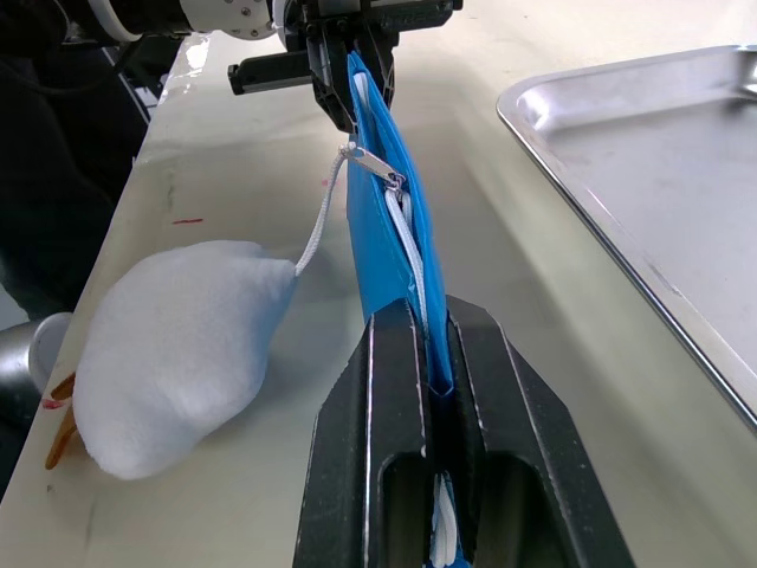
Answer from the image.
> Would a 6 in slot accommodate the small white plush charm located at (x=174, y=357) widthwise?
yes
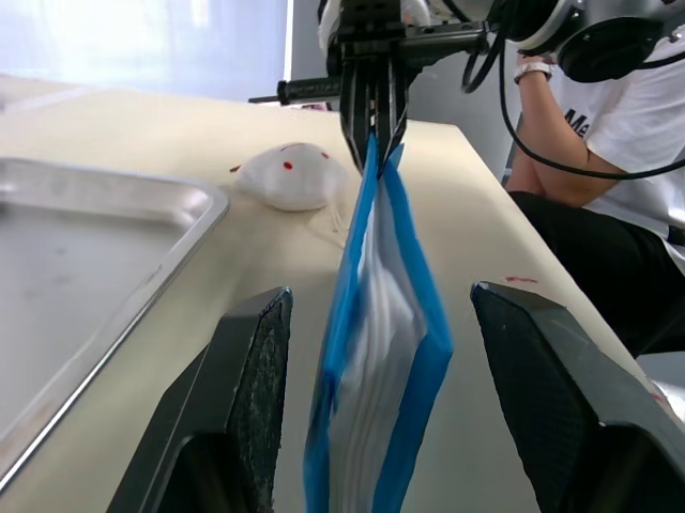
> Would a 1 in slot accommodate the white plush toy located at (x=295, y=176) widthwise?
no
